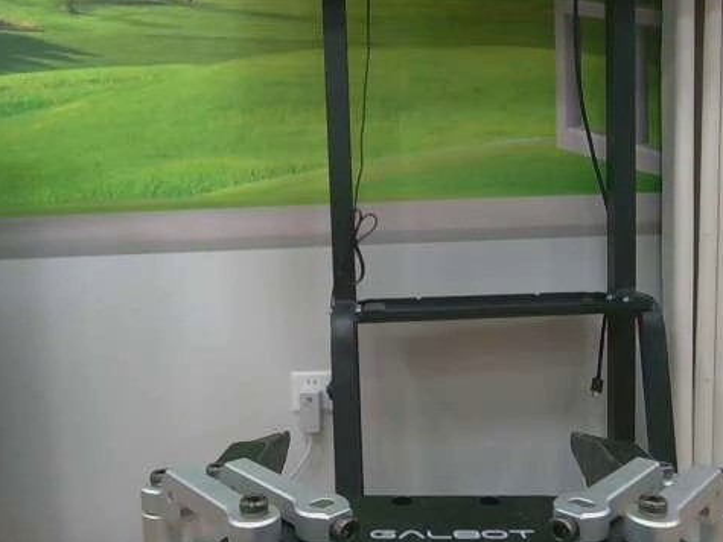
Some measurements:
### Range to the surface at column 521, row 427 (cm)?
122.0 cm.

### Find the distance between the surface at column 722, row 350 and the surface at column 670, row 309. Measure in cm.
11.6 cm.

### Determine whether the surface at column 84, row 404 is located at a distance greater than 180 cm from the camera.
No.

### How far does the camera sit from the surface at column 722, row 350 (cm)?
104.1 cm.

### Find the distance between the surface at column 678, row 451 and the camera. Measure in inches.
41.5 in.

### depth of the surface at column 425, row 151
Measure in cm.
120.9 cm.

